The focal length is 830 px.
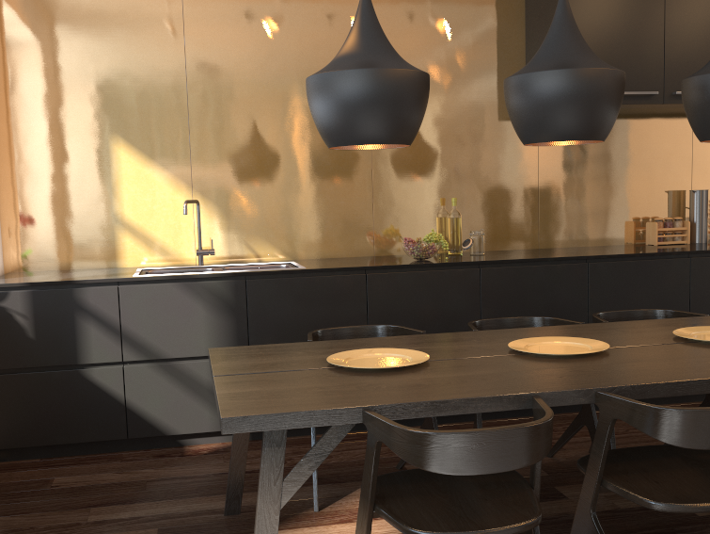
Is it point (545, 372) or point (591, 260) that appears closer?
point (545, 372)

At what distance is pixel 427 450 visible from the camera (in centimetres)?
204

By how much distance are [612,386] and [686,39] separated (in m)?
3.20

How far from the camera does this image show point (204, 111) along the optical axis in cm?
481

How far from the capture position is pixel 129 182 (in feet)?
15.6

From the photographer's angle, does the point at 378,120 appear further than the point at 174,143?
No

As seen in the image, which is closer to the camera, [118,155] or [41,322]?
[41,322]

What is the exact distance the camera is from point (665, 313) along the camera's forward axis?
13.0 feet

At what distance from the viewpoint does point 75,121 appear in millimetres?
4674

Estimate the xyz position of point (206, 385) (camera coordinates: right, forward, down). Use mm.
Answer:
(-760, 4230, 606)

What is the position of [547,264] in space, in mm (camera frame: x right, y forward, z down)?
(1060, 4582, -15)

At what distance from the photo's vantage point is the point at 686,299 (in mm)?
4750

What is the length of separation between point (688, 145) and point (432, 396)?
3.84m

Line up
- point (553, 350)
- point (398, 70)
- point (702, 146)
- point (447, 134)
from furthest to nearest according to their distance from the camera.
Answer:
1. point (702, 146)
2. point (447, 134)
3. point (553, 350)
4. point (398, 70)

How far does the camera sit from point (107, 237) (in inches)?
187

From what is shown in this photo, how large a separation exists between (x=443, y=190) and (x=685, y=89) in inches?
86.1

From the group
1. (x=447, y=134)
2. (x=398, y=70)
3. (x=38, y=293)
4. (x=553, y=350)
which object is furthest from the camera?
(x=447, y=134)

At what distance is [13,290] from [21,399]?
21.1 inches

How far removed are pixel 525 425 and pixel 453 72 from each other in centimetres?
342

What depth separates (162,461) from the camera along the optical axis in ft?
13.2

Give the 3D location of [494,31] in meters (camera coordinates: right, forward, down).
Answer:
(0.85, 5.13, -1.43)

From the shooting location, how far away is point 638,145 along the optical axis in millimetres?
5382

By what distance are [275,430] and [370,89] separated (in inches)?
42.4
